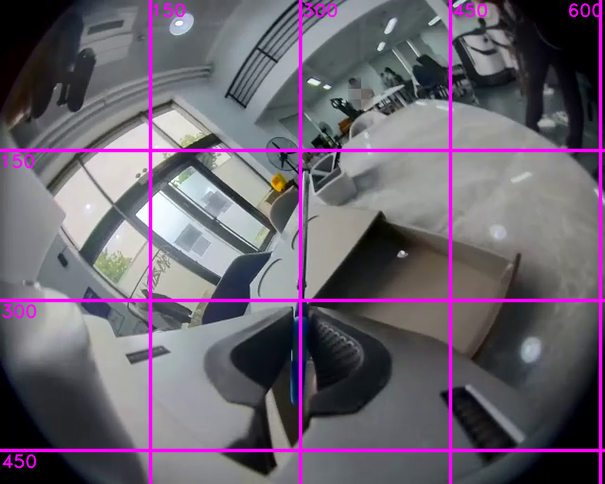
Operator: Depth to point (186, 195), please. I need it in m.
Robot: ~2.08 m
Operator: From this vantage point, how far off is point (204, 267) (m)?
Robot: ~2.04 m
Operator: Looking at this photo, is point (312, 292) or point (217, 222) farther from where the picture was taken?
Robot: Point (217, 222)
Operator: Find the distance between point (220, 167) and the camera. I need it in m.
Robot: ~2.67 m
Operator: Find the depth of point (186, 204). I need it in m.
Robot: ~2.05 m
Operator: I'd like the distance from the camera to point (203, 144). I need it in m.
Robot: ~2.41 m
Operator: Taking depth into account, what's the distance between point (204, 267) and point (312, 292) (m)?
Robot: ~2.52 m
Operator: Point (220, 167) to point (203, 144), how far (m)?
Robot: ~0.71 m
